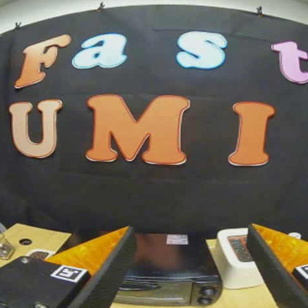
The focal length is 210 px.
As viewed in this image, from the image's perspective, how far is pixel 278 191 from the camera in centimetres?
75.1

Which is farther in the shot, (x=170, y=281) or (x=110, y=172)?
(x=110, y=172)

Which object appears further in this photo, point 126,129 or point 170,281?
point 126,129

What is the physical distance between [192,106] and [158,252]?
1.890 ft

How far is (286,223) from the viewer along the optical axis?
2.469 feet

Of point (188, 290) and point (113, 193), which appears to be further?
point (113, 193)

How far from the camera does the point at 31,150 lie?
0.872 meters

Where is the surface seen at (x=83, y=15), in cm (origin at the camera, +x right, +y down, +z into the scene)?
(-38.4, -76.0, 78.5)

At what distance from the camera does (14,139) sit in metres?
0.880

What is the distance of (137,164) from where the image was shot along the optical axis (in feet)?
2.656

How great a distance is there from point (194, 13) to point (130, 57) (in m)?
0.374

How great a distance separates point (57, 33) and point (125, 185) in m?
0.894

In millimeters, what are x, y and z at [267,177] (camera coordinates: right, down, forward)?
(441, 109, 755)

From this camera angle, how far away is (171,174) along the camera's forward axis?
2.614 feet

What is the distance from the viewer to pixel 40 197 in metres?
0.887

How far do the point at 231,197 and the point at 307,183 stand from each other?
356 millimetres

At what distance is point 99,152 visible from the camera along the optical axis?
820 millimetres
